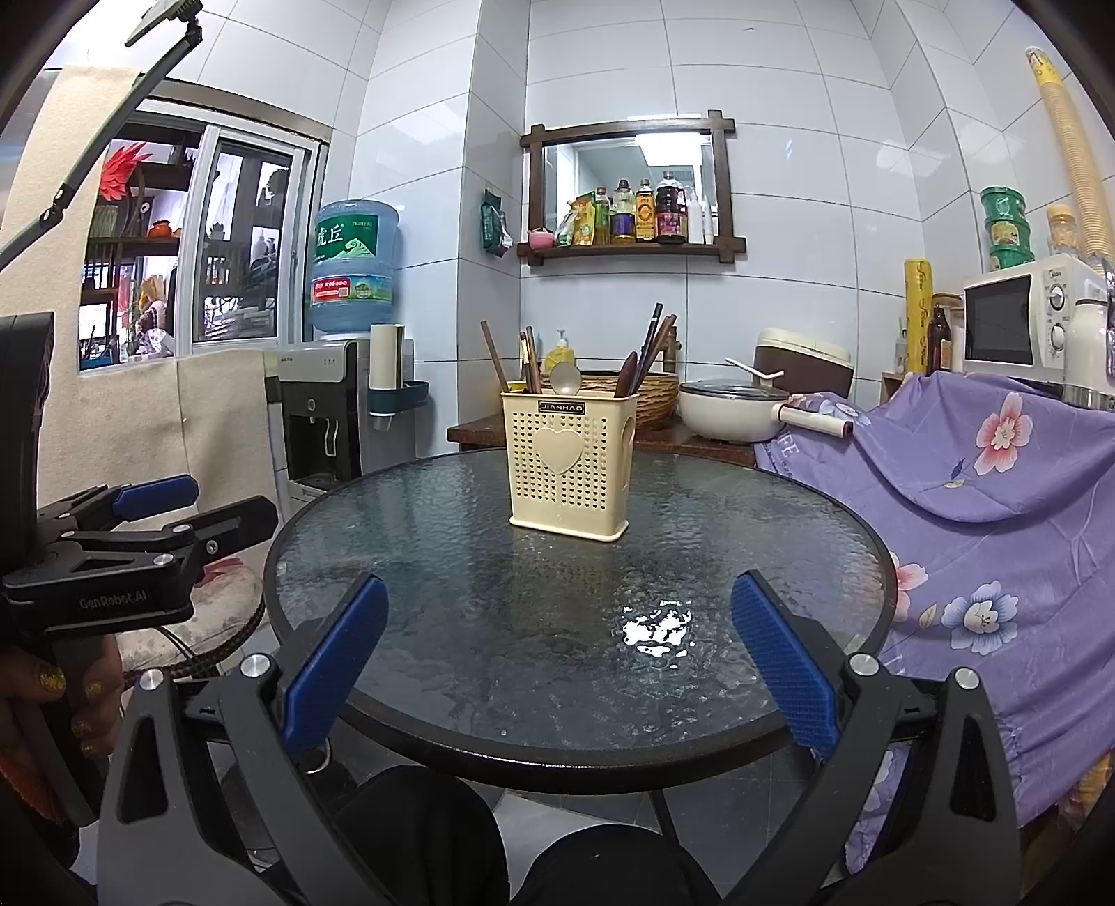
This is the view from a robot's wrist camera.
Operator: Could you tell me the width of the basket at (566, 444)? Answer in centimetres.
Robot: 13.9 cm
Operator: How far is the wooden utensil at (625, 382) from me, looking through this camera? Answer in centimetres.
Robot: 42.4 cm
